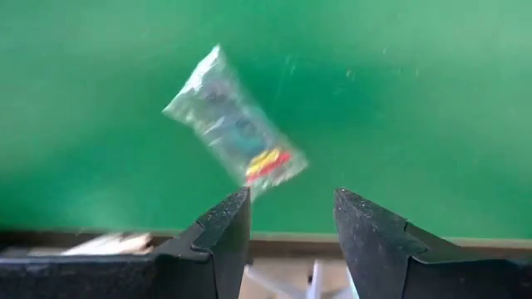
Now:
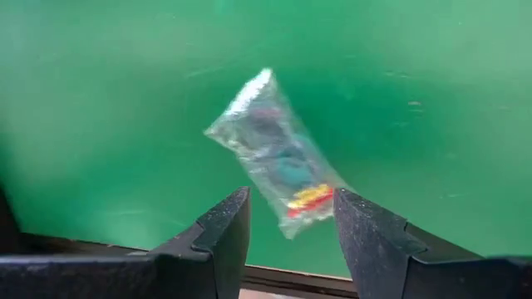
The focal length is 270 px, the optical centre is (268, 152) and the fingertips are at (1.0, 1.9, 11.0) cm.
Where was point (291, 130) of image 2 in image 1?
[242, 103]
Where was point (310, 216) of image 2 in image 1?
[265, 181]
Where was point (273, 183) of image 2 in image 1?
[229, 153]
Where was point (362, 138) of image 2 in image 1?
[306, 106]
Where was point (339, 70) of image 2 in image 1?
[282, 45]
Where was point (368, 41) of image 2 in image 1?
[307, 19]
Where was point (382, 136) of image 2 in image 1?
[324, 104]
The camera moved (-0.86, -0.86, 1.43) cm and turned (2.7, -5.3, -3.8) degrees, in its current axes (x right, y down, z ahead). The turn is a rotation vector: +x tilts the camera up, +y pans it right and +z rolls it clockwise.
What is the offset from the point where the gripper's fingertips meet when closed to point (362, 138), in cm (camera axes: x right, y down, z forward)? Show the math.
Match in image 1: (306, 106)
Lens distortion: small
With the camera's turn undone = (306, 106) rotated by (-2.7, 5.3, 3.8) degrees = (334, 122)
Shift in x = 334 - 362 = -28 px
Pixels from centre = 334 - 268 = 66 px
Depth = (focal length * move right - pixels from centre * move ahead) / shift = (270 * (-0.86) - 66 * 1.43) / (-28) = (-232.2 - 94.38) / (-28) = -326.58 / (-28) = 11.7 cm
Right of the camera = (x - centre x) * depth / focal length = (362 - 268) * 11.7 / 270 = 4.1 cm
Down from the camera = (y - centre y) * depth / focal length = (138 - 152) * 11.7 / 270 = -0.6 cm
Offset = (right, down, depth) - fingertips = (4.1, -0.6, 11.7) - (1.0, 1.9, 11.0) = (3.1, -2.5, 0.7) cm
Is that point where the fingertips would close? no
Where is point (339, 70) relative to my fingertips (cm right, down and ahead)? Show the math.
Match in image 1: (282, 45)
Lens distortion: small
With the camera's turn undone = (282, 45) rotated by (-2.7, 5.3, 3.8) degrees = (313, 60)
Shift in x = 313 - 339 = -26 px
Pixels from centre = 313 - 268 = 45 px
Depth = (focal length * move right - pixels from centre * move ahead) / shift = (270 * (-0.86) - 45 * 1.43) / (-26) = (-232.2 - 64.35) / (-26) = -296.55 / (-26) = 11.4 cm
Right of the camera = (x - centre x) * depth / focal length = (339 - 268) * 11.4 / 270 = 3.0 cm
Down from the camera = (y - centre y) * depth / focal length = (70 - 152) * 11.4 / 270 = -3.5 cm
Offset = (right, down, depth) - fingertips = (3.0, -3.5, 11.4) - (1.0, 1.9, 11.0) = (2.0, -5.4, 0.4) cm
Is that point where the fingertips would close? no
